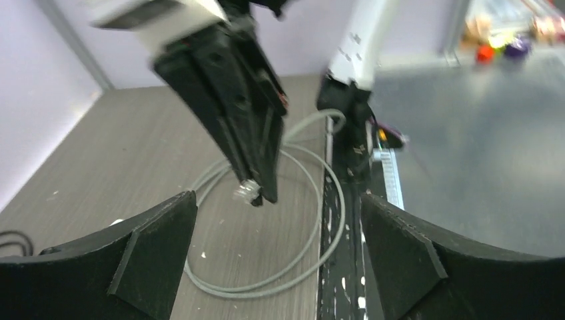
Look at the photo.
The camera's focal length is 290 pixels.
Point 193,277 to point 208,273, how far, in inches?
~0.9 in

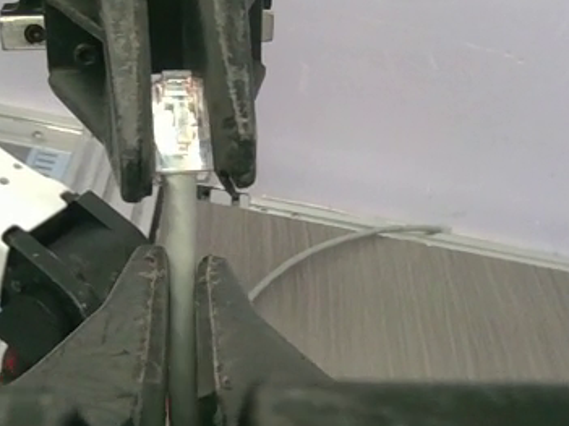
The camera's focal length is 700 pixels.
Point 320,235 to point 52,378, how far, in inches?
~23.4 in

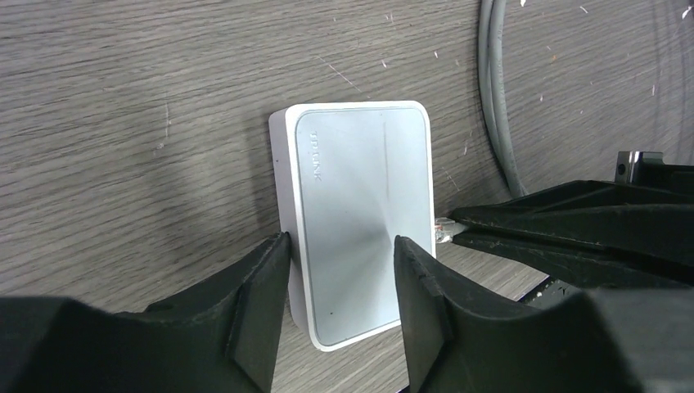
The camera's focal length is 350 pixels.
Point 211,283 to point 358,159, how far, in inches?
~3.0 in

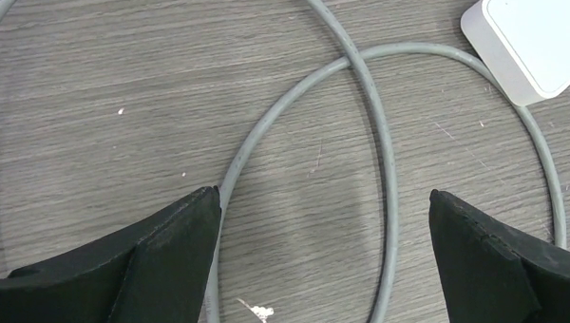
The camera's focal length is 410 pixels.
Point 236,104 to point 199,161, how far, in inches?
~1.4 in

